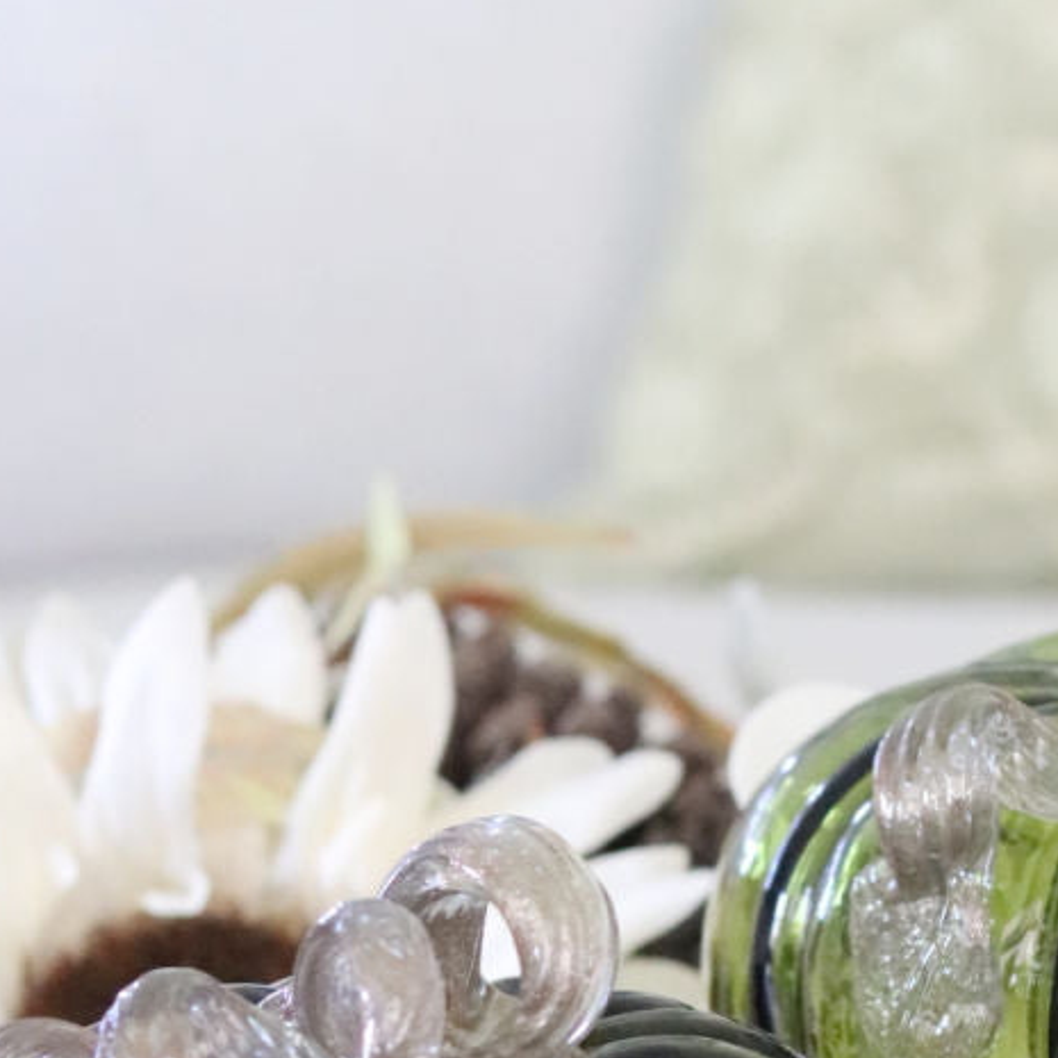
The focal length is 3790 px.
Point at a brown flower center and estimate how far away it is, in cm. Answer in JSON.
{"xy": [153, 952], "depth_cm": 65.4}
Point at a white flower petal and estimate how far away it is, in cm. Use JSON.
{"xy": [151, 761], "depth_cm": 64.6}
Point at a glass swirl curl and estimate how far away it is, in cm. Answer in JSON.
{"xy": [285, 1045], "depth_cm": 48.2}
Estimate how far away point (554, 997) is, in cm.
50.2
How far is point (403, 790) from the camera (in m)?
0.663
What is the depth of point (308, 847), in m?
0.661
